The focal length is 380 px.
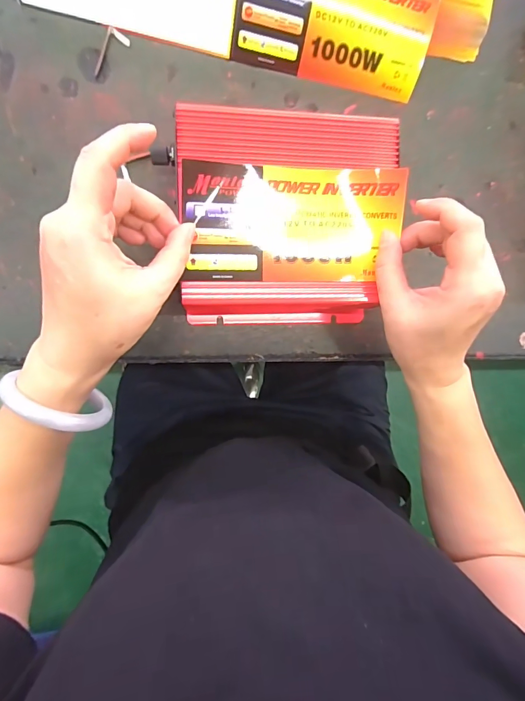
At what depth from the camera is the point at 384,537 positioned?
0.769 feet

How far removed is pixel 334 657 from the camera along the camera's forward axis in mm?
180

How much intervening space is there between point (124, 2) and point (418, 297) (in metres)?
0.331

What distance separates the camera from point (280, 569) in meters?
0.214

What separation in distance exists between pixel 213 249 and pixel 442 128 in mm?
267

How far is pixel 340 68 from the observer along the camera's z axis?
0.335 meters

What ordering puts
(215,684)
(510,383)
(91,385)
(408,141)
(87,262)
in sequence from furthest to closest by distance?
(510,383) > (408,141) > (91,385) > (87,262) > (215,684)

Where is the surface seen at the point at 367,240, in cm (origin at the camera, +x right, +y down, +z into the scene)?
(8.0, -8.3, 28.6)

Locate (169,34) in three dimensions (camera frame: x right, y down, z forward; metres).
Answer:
(-0.079, -0.266, 0.319)

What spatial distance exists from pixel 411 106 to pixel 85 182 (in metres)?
0.314

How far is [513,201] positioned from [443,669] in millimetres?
396

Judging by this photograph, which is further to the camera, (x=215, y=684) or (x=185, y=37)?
(x=185, y=37)

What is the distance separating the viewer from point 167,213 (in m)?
0.256

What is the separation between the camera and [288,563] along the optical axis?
0.712ft

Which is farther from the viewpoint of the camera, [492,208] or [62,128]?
[492,208]

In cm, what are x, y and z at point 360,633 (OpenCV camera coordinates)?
(4.9, 14.2, 19.0)

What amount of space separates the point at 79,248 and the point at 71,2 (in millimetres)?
246

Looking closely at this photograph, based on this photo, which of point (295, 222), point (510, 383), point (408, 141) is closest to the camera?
point (295, 222)

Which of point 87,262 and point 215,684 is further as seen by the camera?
point 87,262

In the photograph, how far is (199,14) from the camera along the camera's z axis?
312mm

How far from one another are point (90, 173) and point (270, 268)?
0.433ft

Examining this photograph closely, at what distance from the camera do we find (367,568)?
216 mm

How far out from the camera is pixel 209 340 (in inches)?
13.67
